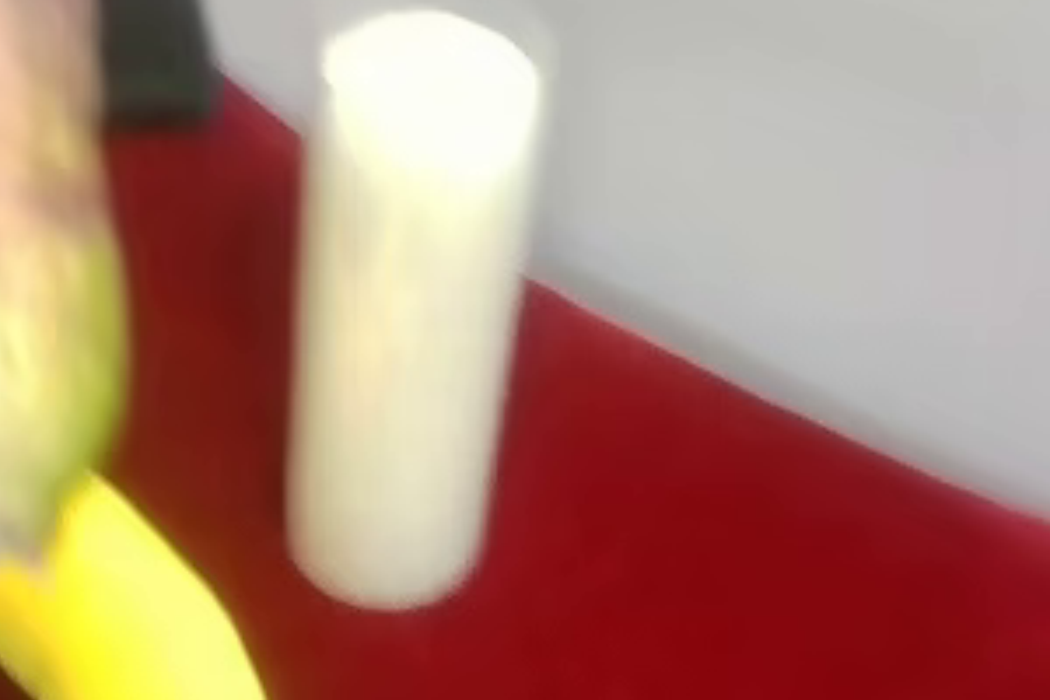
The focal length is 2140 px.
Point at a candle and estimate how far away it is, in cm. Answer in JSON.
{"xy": [428, 120], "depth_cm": 41.7}
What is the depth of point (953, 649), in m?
0.531
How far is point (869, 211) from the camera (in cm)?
56.3
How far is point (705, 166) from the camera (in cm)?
58.0
